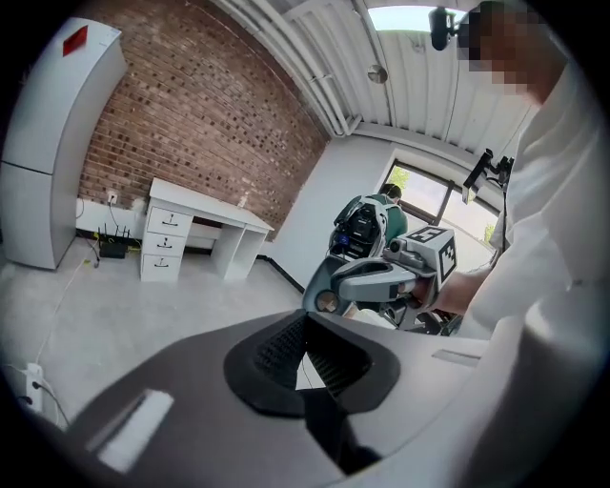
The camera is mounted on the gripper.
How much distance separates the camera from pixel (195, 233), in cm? about 140.7 cm
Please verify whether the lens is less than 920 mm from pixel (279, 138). no
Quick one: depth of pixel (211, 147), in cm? about 117.3 cm
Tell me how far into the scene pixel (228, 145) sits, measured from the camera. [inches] about 50.7 in
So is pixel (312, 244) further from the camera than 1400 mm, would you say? yes
